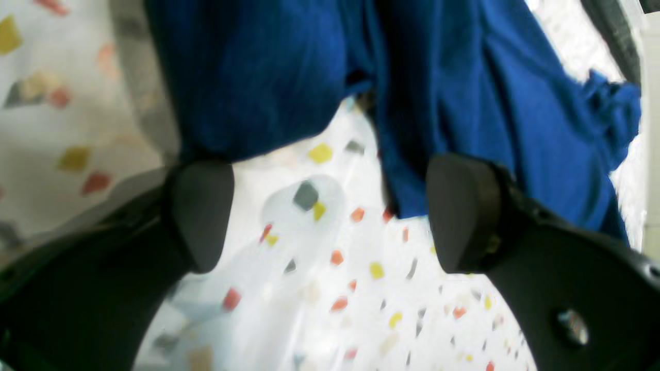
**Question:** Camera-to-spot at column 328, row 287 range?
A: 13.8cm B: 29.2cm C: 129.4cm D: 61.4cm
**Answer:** A: 13.8cm

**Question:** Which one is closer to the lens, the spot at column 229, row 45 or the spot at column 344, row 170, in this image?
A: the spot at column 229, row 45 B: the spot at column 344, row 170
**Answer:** A: the spot at column 229, row 45

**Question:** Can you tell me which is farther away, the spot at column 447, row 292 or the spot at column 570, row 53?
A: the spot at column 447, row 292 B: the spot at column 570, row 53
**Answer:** B: the spot at column 570, row 53

